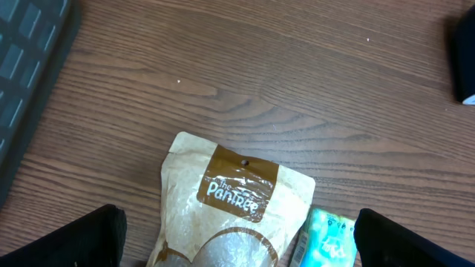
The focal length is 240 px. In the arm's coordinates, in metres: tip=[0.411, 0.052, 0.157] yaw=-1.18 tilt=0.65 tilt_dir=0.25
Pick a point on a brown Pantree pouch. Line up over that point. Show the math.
Brown Pantree pouch: at (236, 199)
Where the gripper would land: (222, 195)
Gap right in the picture: about 0.014 m
Gap up in the picture: about -0.003 m
Picture right, in the arm's axes = (cos(yaw), sin(yaw)) = (cos(-1.18), sin(-1.18)) = (0.381, -0.925)
Picture up, in the arm's axes = (-sin(yaw), cos(yaw)) = (0.925, 0.381)
Move = gap right * picture right + gap up * picture up = 0.014 * (0.381, -0.925) + (-0.003) * (0.925, 0.381) = (0.003, -0.014) m
Target = tip + move = (0.411, 0.052) + (0.003, -0.014) = (0.414, 0.038) m
Length of the move = sqrt(0.003^2 + (-0.014)^2) = 0.014 m
Already lined up (within 0.02 m)? 0.014 < 0.02, so yes
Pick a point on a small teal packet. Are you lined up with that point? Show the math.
Small teal packet: at (325, 248)
Where the gripper would land: (222, 195)
Gap right in the picture: about 0.100 m
Gap up in the picture: about -0.050 m
Picture right, in the arm's axes = (cos(yaw), sin(yaw)) = (cos(-1.18), sin(-1.18)) = (0.381, -0.925)
Picture up, in the arm's axes = (-sin(yaw), cos(yaw)) = (0.925, 0.381)
Move = gap right * picture right + gap up * picture up = 0.100 * (0.381, -0.925) + (-0.050) * (0.925, 0.381) = (-0.008, -0.112) m
Target = tip + move = (0.411, 0.052) + (-0.008, -0.112) = (0.403, -0.060) m
Length of the move = sqrt((-0.008)^2 + (-0.112)^2) = 0.112 m
Lined up (within 0.02 m)? 0.112 >= 0.02, so no
